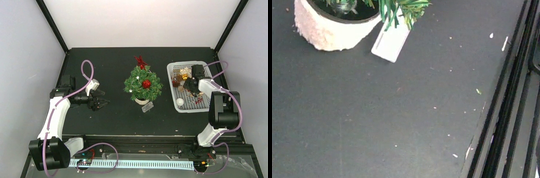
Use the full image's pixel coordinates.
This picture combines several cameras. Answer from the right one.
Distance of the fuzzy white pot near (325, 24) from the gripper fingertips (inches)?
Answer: 8.4 in
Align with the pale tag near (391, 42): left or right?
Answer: left
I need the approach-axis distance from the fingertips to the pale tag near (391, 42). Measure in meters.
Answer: 0.288 m
